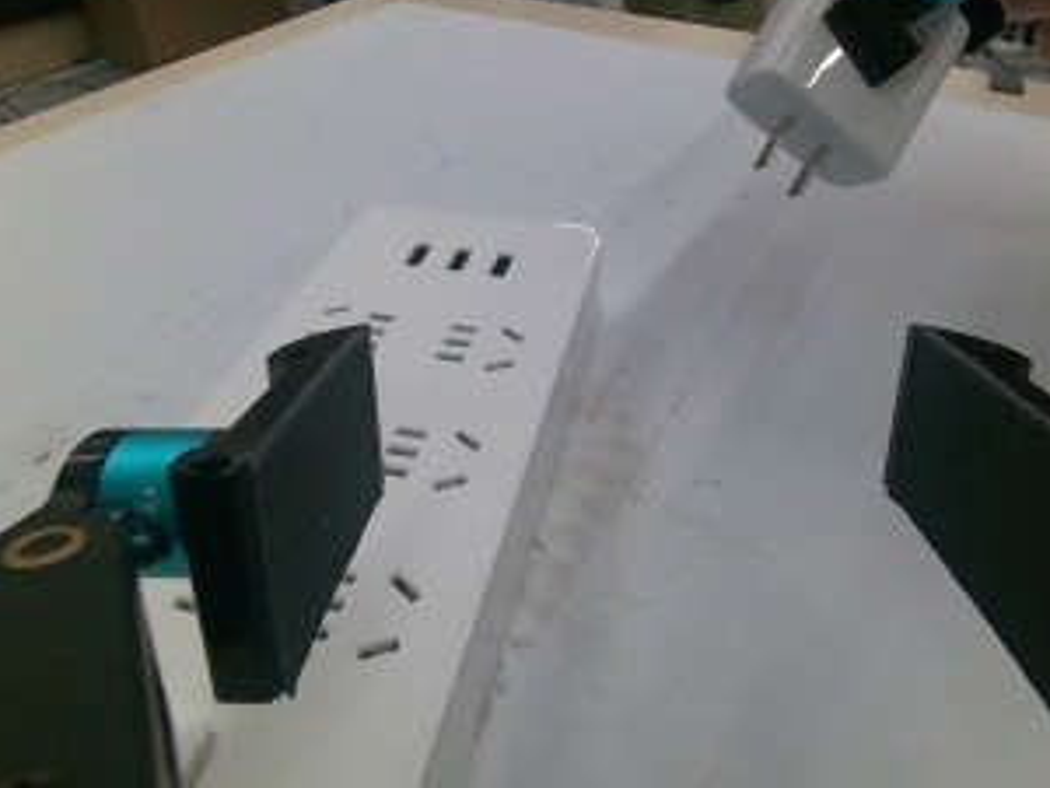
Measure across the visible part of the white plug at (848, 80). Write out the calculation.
Real size ≈ 4.6 cm
Opposite edges: (764, 30), (917, 122)
Size in pixels = sqrt((917 - 764)^2 + (122 - 30)^2) = 179 px
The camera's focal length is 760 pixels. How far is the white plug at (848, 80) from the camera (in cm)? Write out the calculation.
Distance from the camera = focal length * real size / size in pixels = 760 * 4.6 / 179 = 19.5 cm
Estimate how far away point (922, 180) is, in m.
0.355
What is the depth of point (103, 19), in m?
2.229
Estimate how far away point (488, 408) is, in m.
0.194
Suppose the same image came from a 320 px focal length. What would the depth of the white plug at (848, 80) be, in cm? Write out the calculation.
Distance from the camera = focal length * real size / size in pixels = 320 * 4.6 / 179 = 8.2 cm
